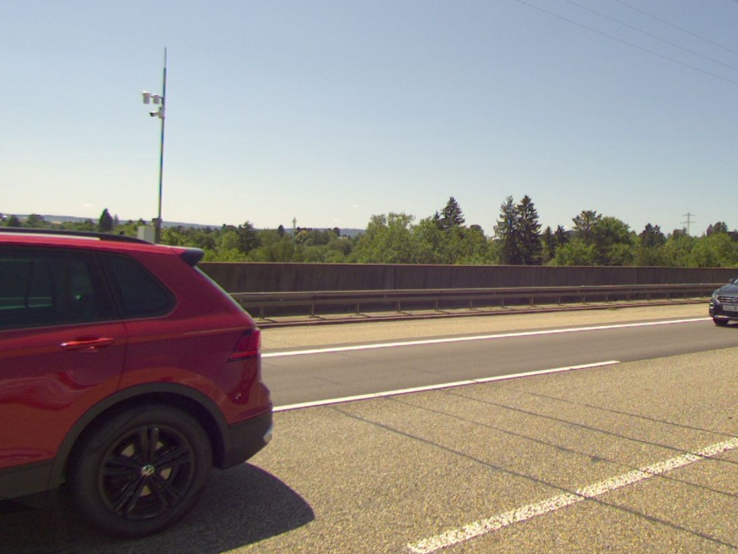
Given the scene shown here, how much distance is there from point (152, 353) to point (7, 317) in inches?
27.3

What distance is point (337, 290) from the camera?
17.2 m

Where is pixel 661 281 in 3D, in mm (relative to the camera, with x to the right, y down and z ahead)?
(12363, 192, 26846)

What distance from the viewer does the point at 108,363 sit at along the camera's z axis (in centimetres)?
376

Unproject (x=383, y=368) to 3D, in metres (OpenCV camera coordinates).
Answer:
(0.23, 1.24, 9.50)

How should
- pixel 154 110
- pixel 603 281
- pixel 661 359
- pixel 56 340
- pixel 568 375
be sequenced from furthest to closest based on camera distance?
pixel 603 281 → pixel 154 110 → pixel 661 359 → pixel 568 375 → pixel 56 340

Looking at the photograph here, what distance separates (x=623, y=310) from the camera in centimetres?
2123

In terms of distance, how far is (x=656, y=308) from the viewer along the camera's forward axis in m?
22.4

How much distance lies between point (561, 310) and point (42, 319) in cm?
1898

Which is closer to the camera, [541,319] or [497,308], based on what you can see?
[541,319]

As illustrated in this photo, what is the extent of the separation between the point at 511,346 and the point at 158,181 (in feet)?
29.1

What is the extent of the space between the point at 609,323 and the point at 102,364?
14.5 m

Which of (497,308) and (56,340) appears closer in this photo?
(56,340)

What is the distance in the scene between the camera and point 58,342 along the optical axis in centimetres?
363

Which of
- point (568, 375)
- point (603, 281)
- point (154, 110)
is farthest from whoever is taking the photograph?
point (603, 281)

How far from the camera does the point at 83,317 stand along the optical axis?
3.77m

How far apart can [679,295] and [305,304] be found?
690 inches

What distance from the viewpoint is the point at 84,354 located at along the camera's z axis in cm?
373

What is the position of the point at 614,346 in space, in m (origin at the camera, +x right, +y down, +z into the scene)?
(4.48, 1.21, 11.71)

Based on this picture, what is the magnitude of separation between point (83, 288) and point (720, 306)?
615 inches

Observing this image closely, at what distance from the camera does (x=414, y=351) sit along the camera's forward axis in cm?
1133

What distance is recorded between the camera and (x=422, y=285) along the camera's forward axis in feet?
66.2

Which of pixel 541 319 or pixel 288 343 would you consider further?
pixel 541 319
